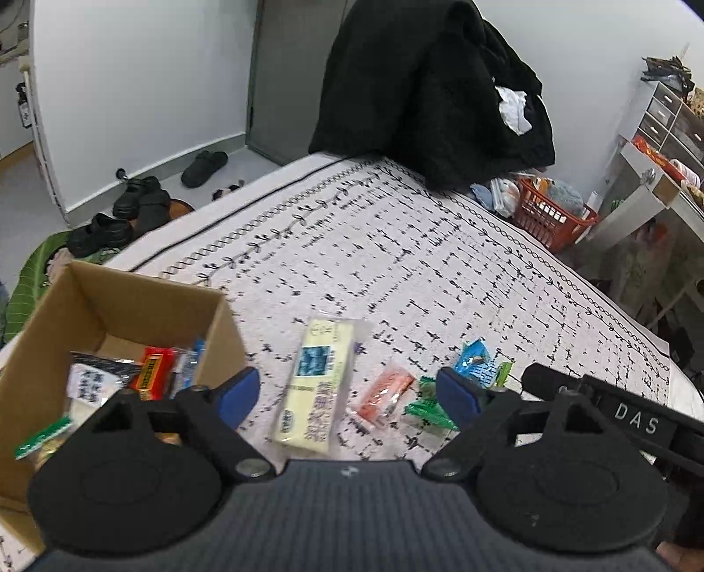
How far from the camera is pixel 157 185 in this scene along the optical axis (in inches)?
42.57

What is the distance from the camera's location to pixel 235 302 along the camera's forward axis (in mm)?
309

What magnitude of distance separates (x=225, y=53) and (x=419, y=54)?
1115mm

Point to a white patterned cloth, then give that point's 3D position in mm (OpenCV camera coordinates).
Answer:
(396, 246), at (57, -57, 392)

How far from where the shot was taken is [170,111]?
1016mm

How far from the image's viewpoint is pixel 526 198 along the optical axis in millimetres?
492

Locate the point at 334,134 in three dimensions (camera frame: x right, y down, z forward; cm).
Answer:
(-2.4, -25.9, 49.0)

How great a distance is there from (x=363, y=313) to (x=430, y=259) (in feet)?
0.40

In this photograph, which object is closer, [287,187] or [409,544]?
[409,544]

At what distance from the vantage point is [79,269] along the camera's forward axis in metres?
0.19

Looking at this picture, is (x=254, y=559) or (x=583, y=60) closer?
(x=254, y=559)

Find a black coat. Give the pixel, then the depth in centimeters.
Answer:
(431, 88), 39.6 centimeters

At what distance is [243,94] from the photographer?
48.92 inches

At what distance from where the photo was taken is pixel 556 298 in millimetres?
385

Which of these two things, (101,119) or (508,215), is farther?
(101,119)

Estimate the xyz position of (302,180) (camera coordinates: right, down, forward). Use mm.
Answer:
(-67, -162, 448)

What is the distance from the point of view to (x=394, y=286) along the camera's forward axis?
0.35 m

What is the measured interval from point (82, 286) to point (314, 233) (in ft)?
0.86

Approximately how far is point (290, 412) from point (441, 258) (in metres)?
0.26
